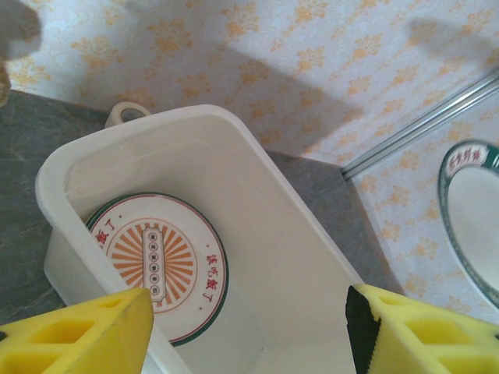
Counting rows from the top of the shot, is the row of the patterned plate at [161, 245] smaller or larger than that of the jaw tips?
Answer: The row number is smaller for the patterned plate at [161, 245].
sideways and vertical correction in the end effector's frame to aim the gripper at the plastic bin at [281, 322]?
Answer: In the tool frame, pointing the fingers straight at the plastic bin at [281, 322] calls for a shift of 4.6 cm right and 28.6 cm down.
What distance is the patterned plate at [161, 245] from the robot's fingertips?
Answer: Distance from the claw tips to the patterned plate at [161, 245] is estimated at 30.2 cm.
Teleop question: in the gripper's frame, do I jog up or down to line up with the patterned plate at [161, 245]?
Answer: In the gripper's own frame, the vertical direction toward the patterned plate at [161, 245] is down.
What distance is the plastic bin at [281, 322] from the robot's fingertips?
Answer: Distance from the claw tips to the plastic bin at [281, 322] is estimated at 37.3 cm.
